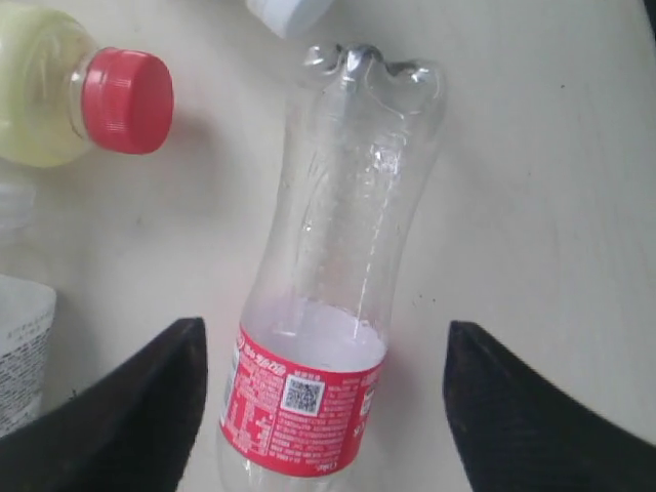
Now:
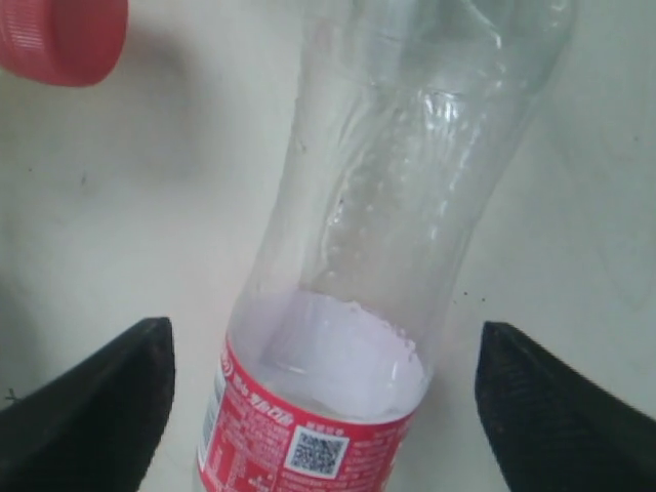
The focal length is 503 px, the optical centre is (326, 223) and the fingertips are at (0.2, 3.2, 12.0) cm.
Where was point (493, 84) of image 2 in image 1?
[401, 140]
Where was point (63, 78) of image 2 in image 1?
[133, 148]
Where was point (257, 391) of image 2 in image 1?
[261, 352]
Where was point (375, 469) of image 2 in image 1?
[347, 413]
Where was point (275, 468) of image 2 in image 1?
[274, 410]
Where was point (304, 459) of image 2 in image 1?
[294, 400]
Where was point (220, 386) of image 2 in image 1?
[236, 358]
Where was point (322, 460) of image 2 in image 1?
[306, 401]
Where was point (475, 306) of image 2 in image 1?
[429, 305]
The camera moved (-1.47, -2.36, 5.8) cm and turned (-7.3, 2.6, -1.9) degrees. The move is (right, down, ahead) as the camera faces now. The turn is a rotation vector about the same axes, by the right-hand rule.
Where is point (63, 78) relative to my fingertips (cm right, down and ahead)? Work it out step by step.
In image 1: (133, 148)
Lens distortion: small
Without the rotation = (133, 148) rotated by (7.3, -2.6, 1.9) degrees = (104, 72)
Shift in x = 104 − 63 = 41 px
Pixels from centre = 104 − 326 = -222 px
Depth = (focal length × move right − pixels from centre × move ahead) ÷ shift = (503 × (-1.47) − (-222) × 5.8) ÷ 41 = (-739.41 − (-1287.6)) ÷ 41 = 548.19 ÷ 41 = 13.4 cm
Right of the camera = (x − centre x) × depth ÷ focal length = (63 − 326) × 13.4 ÷ 503 = -7.0 cm
Down from the camera = (y − centre y) × depth ÷ focal length = (78 − 223) × 13.4 ÷ 503 = -3.9 cm
From the fingertips = (right, down, depth) − fingertips = (-7.0, -3.9, 13.4) − (0.2, 3.2, 12.0) = (-7.2, -7.1, 1.4) cm
Between the fingers? no
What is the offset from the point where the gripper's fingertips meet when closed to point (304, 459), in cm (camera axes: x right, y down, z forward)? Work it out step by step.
In image 1: (294, 400)
Lens distortion: small
Without the rotation = (294, 400) rotated by (7.3, -2.6, 1.9) degrees = (268, 330)
Shift in y = 330 − 459 = -129 px
Pixels from centre = 330 − 223 = 107 px
Depth = (focal length × move down − pixels from centre × move ahead) ÷ shift = (503 × (-2.36) − 107 × 5.8) ÷ (-129) = (-1187.08 − 620.6) ÷ (-129) = -1807.68 ÷ (-129) = 14.0 cm
Right of the camera = (x − centre x) × depth ÷ focal length = (304 − 326) × 14.0 ÷ 503 = -0.6 cm
Down from the camera = (y − centre y) × depth ÷ focal length = (459 − 223) × 14.0 ÷ 503 = 6.6 cm
From the fingertips = (right, down, depth) − fingertips = (-0.6, 6.6, 14.0) − (0.2, 3.2, 12.0) = (-0.8, 3.4, 2.0) cm
Between the fingers? no
